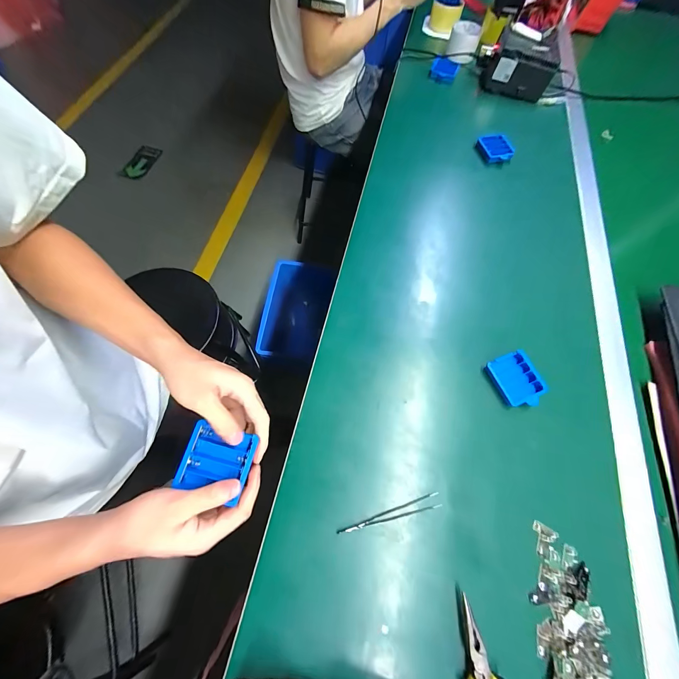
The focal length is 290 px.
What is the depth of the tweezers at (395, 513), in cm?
36.6
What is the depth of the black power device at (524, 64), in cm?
72.1
